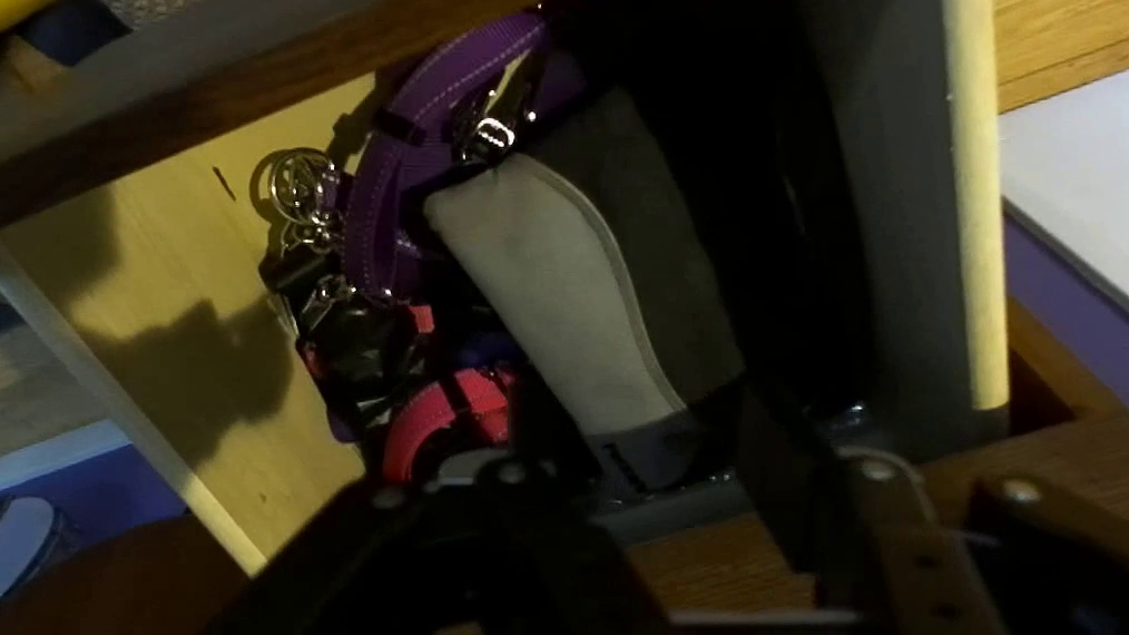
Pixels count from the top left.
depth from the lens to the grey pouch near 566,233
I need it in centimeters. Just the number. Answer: 34.9
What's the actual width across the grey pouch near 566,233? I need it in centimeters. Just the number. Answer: 9.2
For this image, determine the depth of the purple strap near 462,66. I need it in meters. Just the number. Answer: 0.344
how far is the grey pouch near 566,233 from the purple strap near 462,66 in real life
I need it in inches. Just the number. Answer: 3.3
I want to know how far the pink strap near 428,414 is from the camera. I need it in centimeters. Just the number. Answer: 41.9
